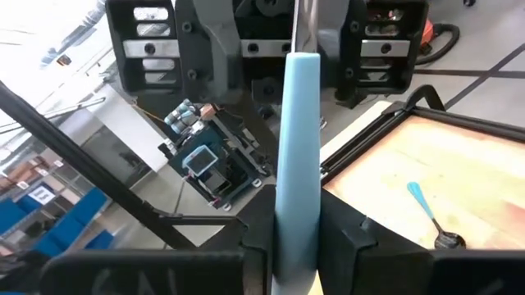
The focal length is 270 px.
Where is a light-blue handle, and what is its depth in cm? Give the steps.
Pixel: (298, 197)
Edges: (277, 173), (319, 174)
Apparent size = √((319 − 277)² + (174 − 173)²) = 42 px
Actual size ≈ 1.2 cm
Distance from the camera = focal length × actual size / apparent size = 270 × 1.2 / 42 = 7.7 cm
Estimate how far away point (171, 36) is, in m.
0.156
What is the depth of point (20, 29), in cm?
325.6
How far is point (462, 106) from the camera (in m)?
1.901
